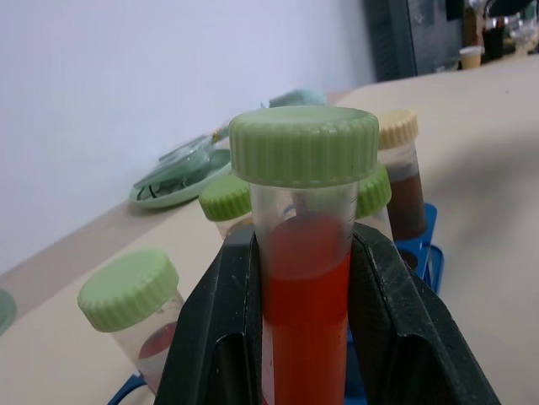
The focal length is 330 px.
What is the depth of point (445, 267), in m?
0.228
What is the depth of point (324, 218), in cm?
6.9
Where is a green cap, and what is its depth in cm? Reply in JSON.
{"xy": [307, 147], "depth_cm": 5.9}
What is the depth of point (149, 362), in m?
0.127
